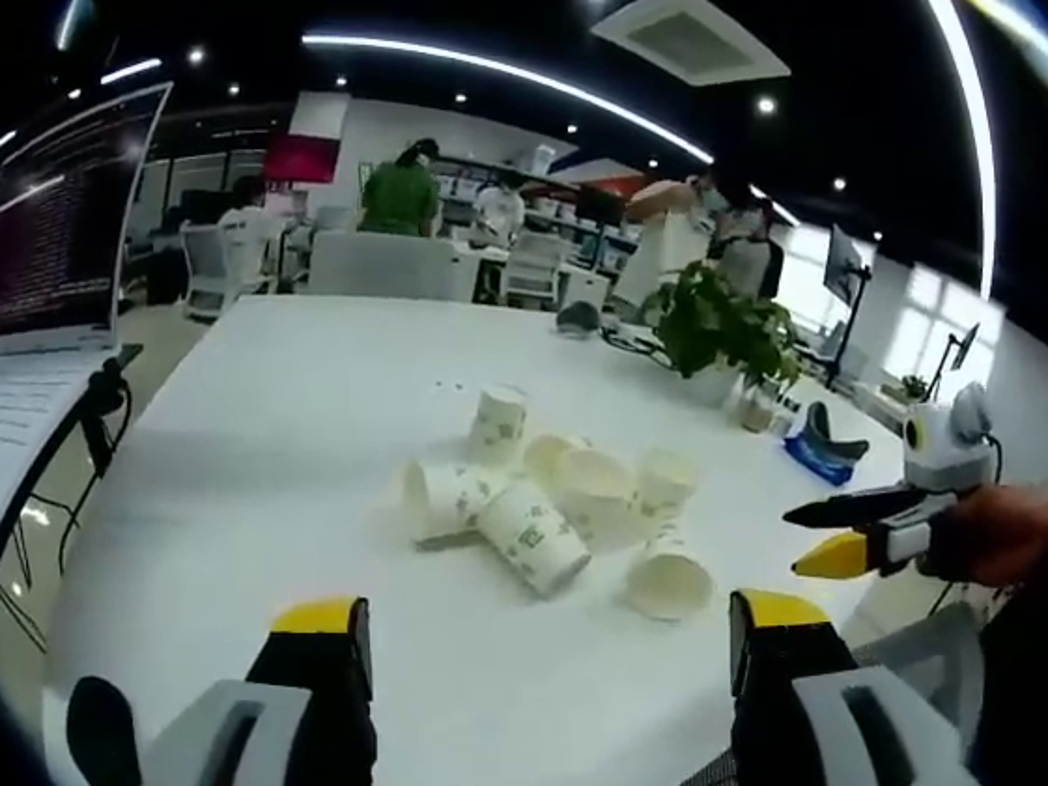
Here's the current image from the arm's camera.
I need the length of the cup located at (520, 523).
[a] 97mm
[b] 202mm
[a] 97mm
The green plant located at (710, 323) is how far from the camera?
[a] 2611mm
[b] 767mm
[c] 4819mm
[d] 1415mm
[b] 767mm
